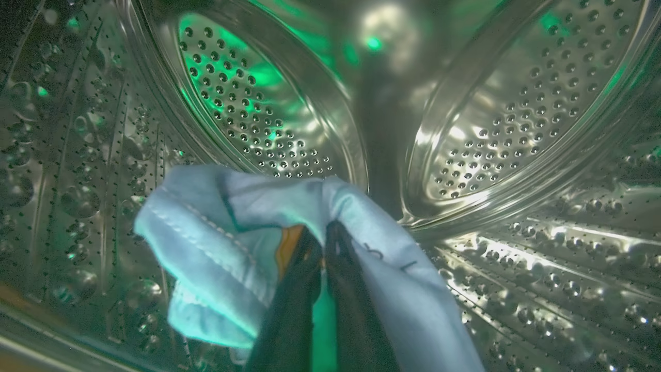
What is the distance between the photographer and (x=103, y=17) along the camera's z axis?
167mm
